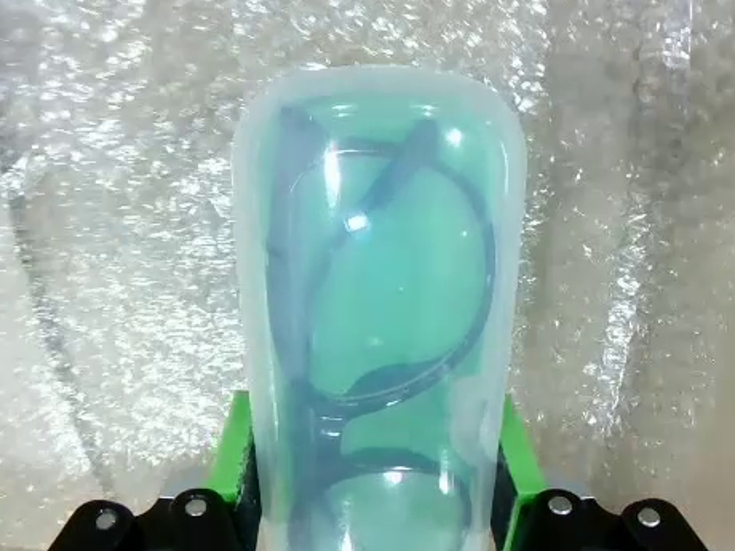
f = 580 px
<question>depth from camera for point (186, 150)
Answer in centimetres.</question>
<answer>15.9 centimetres</answer>
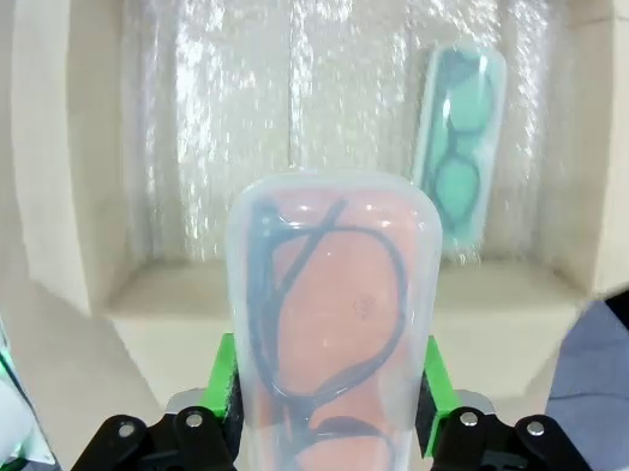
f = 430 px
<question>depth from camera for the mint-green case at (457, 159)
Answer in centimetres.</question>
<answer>31.2 centimetres</answer>
